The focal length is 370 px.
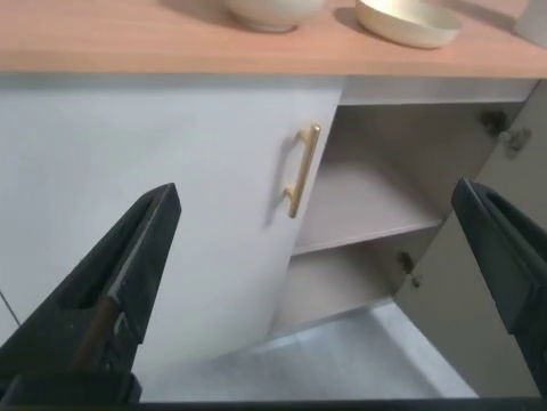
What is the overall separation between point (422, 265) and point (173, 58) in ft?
2.352

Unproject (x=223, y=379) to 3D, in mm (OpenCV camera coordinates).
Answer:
(-112, 397, 845)

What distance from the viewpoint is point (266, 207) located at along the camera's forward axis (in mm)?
500

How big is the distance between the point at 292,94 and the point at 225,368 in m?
0.705

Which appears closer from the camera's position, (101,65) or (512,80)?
(101,65)

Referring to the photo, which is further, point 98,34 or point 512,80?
point 512,80

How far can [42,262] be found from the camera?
1.356ft

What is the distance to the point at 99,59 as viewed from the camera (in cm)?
27.5

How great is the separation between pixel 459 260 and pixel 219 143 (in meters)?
0.590

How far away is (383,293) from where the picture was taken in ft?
3.085

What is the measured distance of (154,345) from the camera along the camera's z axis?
651mm

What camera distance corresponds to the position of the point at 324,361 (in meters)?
0.918

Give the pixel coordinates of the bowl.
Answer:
[272, 10]

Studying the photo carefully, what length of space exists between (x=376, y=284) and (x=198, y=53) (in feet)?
2.638

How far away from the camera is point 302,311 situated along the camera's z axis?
86.5 cm

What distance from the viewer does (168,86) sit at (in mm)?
317

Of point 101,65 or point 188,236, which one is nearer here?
point 101,65

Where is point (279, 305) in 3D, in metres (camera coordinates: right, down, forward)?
(0.016, 0.233, 0.863)
